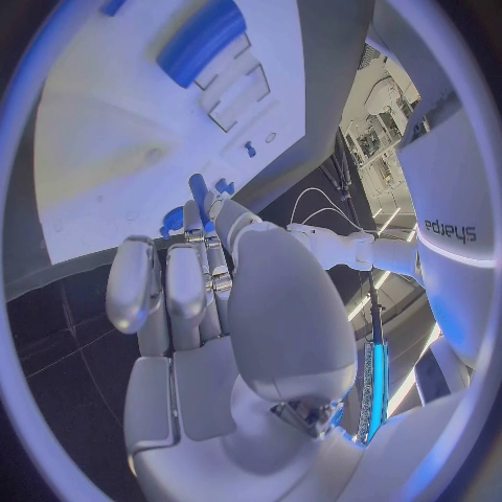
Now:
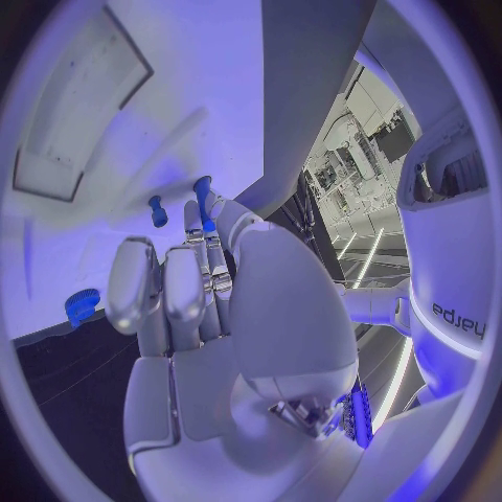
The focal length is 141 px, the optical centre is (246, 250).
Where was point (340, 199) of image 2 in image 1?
[383, 167]
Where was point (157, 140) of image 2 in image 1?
[255, 114]
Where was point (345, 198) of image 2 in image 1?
[389, 167]
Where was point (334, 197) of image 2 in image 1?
[377, 165]
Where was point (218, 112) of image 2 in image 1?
[281, 101]
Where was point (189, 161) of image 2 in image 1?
[265, 124]
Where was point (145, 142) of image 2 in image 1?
[251, 114]
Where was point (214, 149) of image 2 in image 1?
[277, 118]
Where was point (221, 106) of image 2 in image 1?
[282, 98]
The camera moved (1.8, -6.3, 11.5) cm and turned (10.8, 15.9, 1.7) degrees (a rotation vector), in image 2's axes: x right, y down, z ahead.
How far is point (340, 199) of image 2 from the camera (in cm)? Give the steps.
Match in image 1: (383, 167)
Lens distortion: too large to triangulate
Depth by eye ≈ 301.2 cm
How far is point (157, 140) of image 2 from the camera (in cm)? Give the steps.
Match in image 1: (255, 114)
Lens distortion: too large to triangulate
Depth by eye ≈ 7.0 cm
